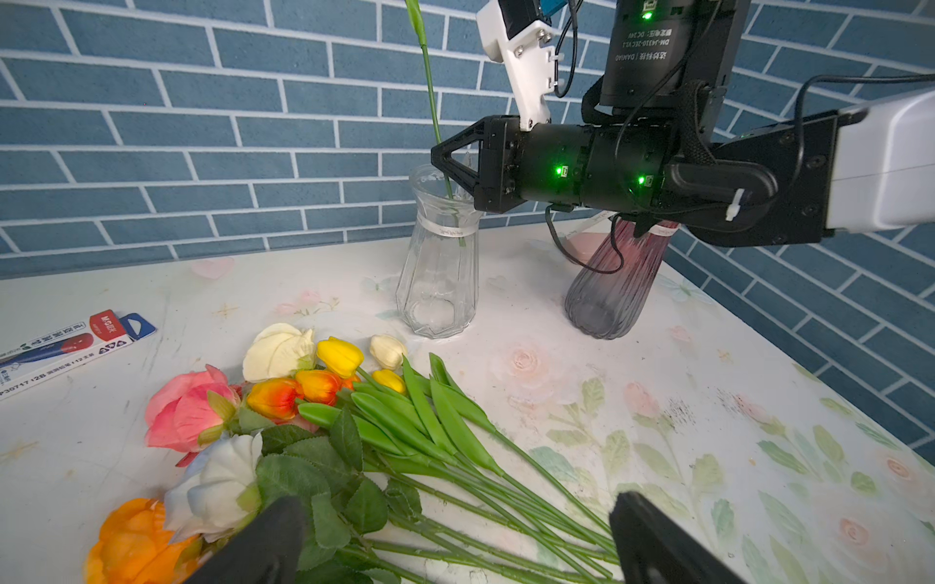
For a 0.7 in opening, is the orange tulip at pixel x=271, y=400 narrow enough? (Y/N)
N

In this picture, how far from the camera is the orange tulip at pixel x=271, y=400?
27.6 cm or so.

